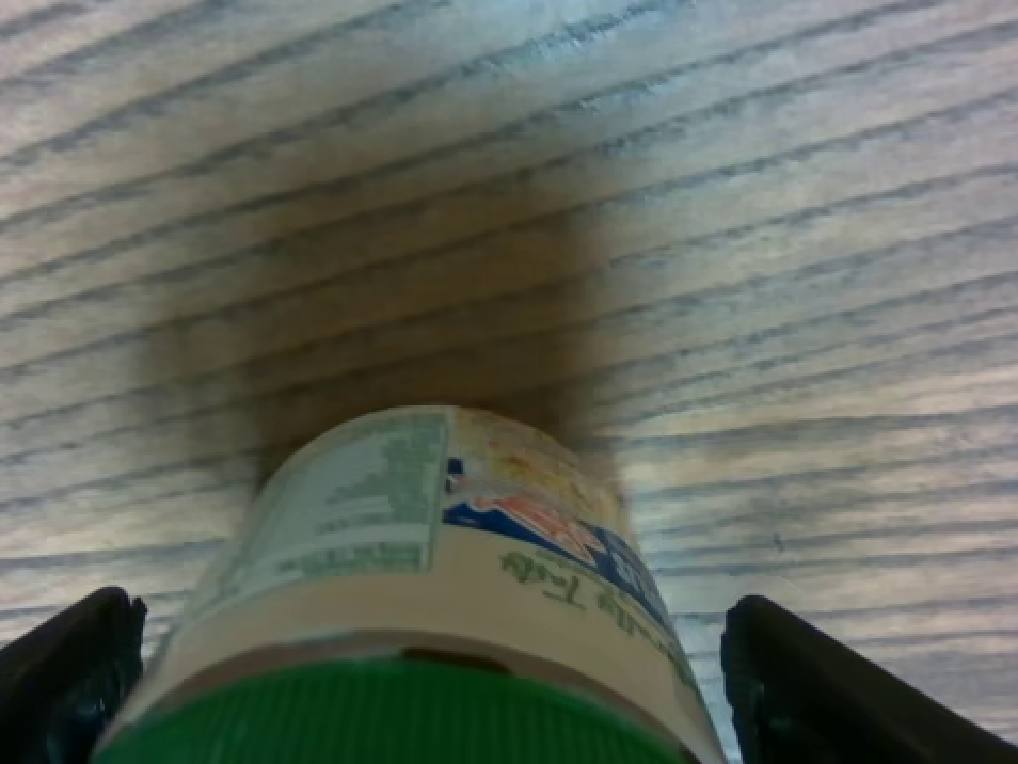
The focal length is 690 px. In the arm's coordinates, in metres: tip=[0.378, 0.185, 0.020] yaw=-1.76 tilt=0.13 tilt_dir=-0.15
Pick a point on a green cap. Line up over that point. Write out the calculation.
Green cap: pixel (359, 711)
Going straight down, the gripper lands at: (451, 534)
Gap right in the picture: about -0.007 m
Gap up in the picture: about 0.022 m, after correcting for the viewing angle (in raw pixels, the point is below the landing spot)
Picture right, in the arm's axes = (cos(yaw), sin(yaw)) = (cos(-1.76), sin(-1.76)) = (-0.188, -0.982)
Picture up, in the arm's axes = (-sin(yaw), cos(yaw)) = (0.982, -0.188)
Move = gap right * picture right + gap up * picture up = -0.007 * (-0.188, -0.982) + 0.022 * (0.982, -0.188) = (0.023, 0.003) m
Target = tip + move = (0.378, 0.185) + (0.023, 0.003) = (0.401, 0.188) m
Length of the move = sqrt(0.023^2 + 0.003^2) = 0.023 m
Lined up to begin with (within 0.02 m)? 0.023 >= 0.02, so no
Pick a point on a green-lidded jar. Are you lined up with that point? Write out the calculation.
Green-lidded jar: pixel (425, 624)
Going straight down, the gripper lands at: (451, 534)
Gap right in the picture: about -0.003 m
Gap up in the picture: about 0.024 m, after correcting for the viewing angle (in raw pixels, the point is below the landing spot)
Picture right, in the arm's axes = (cos(yaw), sin(yaw)) = (cos(-1.76), sin(-1.76)) = (-0.188, -0.982)
Picture up, in the arm's axes = (-sin(yaw), cos(yaw)) = (0.982, -0.188)
Move = gap right * picture right + gap up * picture up = -0.003 * (-0.188, -0.982) + 0.024 * (0.982, -0.188) = (0.024, -0.002) m
Target = tip + move = (0.378, 0.185) + (0.024, -0.002) = (0.402, 0.183) m
Length of the move = sqrt(0.024^2 + (-0.002)^2) = 0.024 m
Lined up (within 0.02 m)? 0.024 >= 0.02, so no
